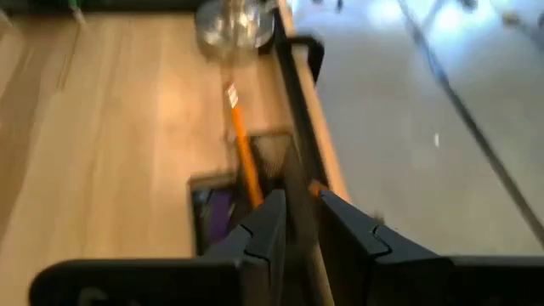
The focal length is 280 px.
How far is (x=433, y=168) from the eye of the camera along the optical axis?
1397 mm

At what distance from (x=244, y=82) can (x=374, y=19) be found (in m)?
1.97

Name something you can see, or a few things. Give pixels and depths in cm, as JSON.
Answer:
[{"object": "orange pencil", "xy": [242, 153], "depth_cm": 33.9}]

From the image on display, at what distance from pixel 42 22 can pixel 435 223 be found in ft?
4.76

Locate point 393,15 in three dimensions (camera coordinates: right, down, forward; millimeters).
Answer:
(865, -1039, 2061)

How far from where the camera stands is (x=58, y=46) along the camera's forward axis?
0.41 metres

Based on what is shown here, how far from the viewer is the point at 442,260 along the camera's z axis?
0.126 feet

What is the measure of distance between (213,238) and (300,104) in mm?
209

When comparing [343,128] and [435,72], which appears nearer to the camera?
[343,128]

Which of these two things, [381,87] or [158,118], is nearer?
[158,118]

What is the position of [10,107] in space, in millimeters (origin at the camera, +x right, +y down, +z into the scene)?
(-335, -59, 344)

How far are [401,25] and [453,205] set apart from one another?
138.5 centimetres

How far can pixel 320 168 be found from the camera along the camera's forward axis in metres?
0.33

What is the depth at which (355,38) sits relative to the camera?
6.109 ft

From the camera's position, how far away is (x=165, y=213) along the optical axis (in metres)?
0.30

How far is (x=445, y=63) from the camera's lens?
1.84 meters

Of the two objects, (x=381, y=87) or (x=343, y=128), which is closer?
(x=343, y=128)

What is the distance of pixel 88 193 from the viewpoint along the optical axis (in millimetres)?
301
